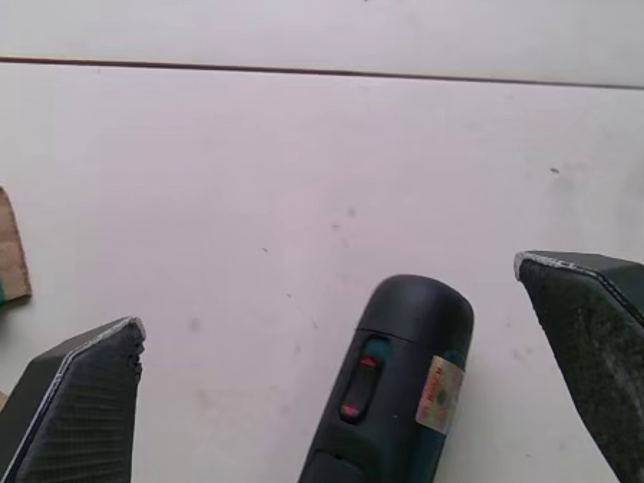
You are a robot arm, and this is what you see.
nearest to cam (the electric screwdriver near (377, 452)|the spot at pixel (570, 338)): The spot at pixel (570, 338)
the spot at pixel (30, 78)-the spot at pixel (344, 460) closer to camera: The spot at pixel (344, 460)
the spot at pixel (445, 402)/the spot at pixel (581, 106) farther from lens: The spot at pixel (581, 106)
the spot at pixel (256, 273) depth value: 18.9 centimeters
